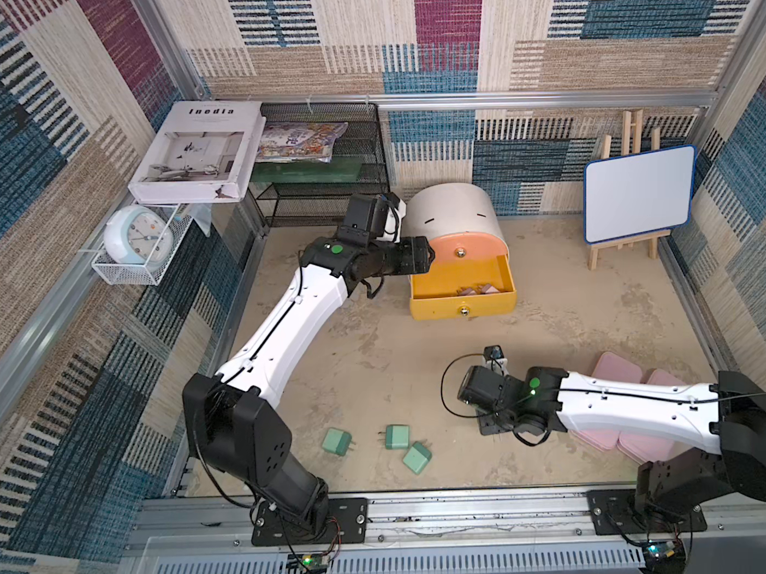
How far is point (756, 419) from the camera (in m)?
0.475
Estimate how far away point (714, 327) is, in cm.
102.5
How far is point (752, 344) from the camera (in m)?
0.900
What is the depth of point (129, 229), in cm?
63.4
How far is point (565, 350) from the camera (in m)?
0.978
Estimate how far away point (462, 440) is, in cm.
84.3
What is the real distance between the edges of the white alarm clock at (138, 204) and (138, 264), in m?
0.097
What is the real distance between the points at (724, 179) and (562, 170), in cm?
38.2
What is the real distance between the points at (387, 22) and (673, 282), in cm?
94.4
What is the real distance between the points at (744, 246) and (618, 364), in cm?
38.3
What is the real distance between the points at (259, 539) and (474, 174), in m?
0.941
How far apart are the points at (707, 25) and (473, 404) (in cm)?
89.2
